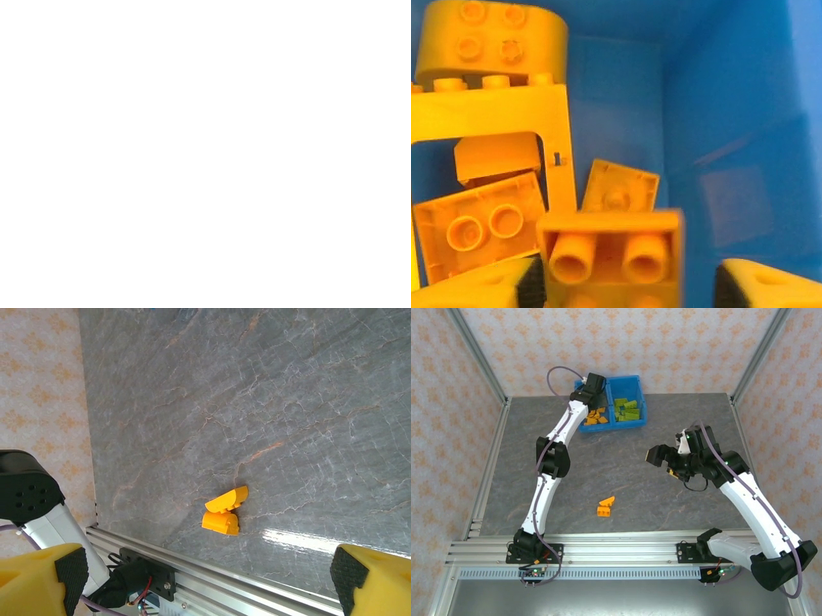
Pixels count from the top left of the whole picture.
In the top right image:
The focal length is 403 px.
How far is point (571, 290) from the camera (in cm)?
9.1
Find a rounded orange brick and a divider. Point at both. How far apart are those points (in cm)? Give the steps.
Rounded orange brick: pixel (491, 36), depth ≈ 15.9 cm
Divider: pixel (813, 87), depth ≈ 10.1 cm
Gap across the image ≈ 10.3 cm
Depth gap = 15.9 − 10.1 = 5.8 cm
Straight-line distance = √(gap across the image² + depth gap²) = √(10.3² + 5.8²) = 11.8 cm
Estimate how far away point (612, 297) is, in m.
0.092
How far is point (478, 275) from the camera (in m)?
0.080
